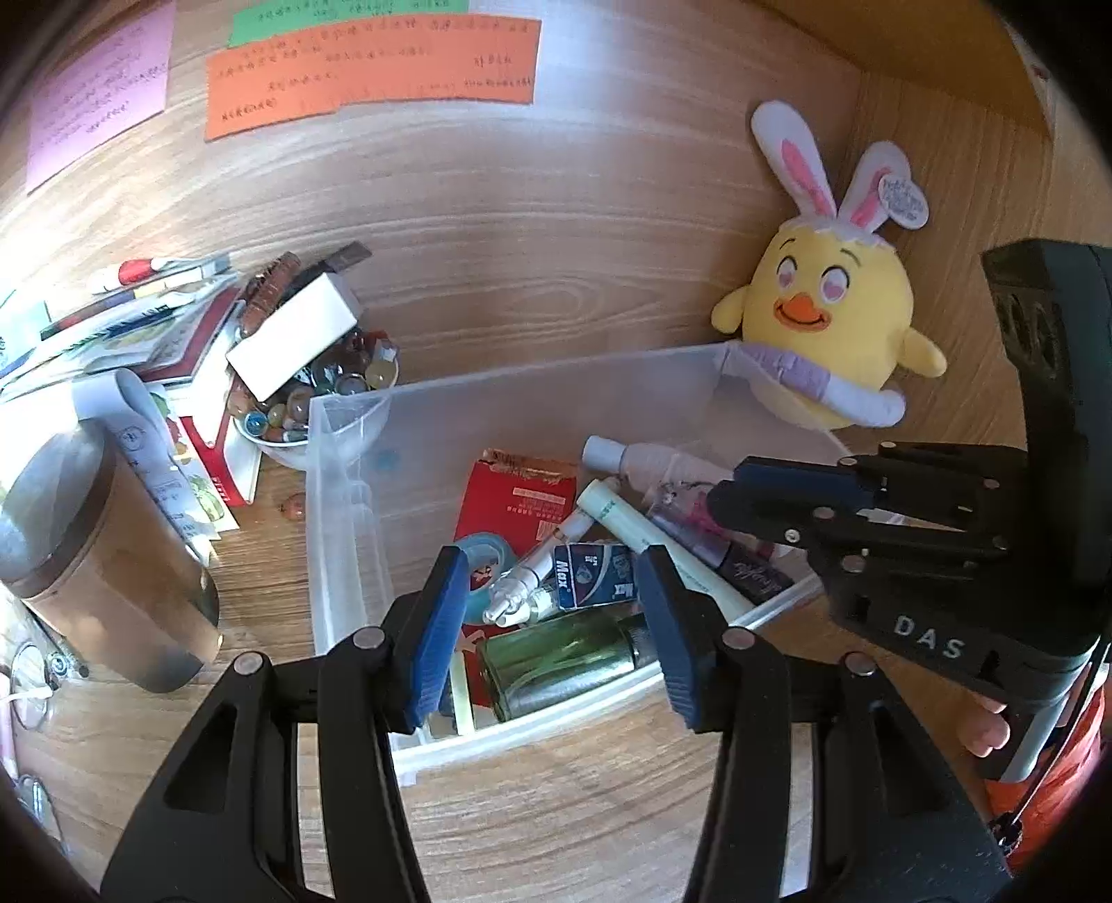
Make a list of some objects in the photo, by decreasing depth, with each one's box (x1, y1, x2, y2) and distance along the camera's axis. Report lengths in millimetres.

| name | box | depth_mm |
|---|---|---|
| yellow plush toy | [711, 101, 946, 429] | 253 |
| clear plastic bin | [306, 342, 847, 774] | 224 |
| white bowl | [231, 368, 398, 472] | 200 |
| light green tube | [577, 480, 754, 623] | 196 |
| white box | [227, 274, 361, 400] | 186 |
| blue tape roll | [453, 533, 517, 624] | 181 |
| small dark blue box | [553, 542, 637, 611] | 170 |
| green glass bottle | [476, 607, 656, 722] | 140 |

